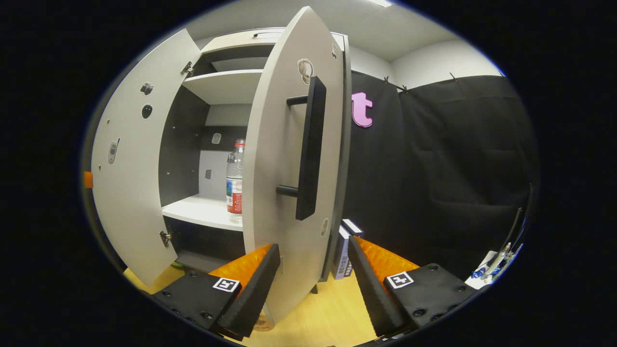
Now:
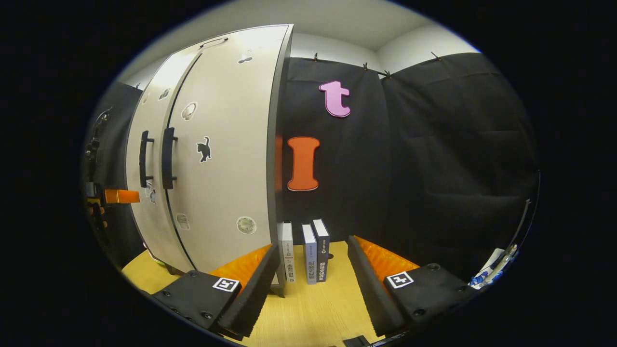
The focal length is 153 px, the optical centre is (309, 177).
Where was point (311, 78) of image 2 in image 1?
hidden
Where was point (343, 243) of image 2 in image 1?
hidden
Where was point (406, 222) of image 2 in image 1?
[411, 226]
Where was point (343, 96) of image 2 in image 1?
[367, 107]
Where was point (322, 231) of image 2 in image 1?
[356, 229]
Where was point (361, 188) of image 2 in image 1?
[376, 193]
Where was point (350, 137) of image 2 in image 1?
[371, 146]
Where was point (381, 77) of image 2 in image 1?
[398, 91]
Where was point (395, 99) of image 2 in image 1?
[409, 115]
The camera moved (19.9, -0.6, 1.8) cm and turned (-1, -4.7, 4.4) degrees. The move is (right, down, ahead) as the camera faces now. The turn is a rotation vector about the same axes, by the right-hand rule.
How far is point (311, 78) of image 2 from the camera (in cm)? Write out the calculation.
Same point in image 1: hidden, so can't triangulate
Depth ≈ 76.5 cm
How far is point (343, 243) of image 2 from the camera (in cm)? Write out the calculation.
Same point in image 1: hidden, so can't triangulate
Depth ≈ 79.4 cm
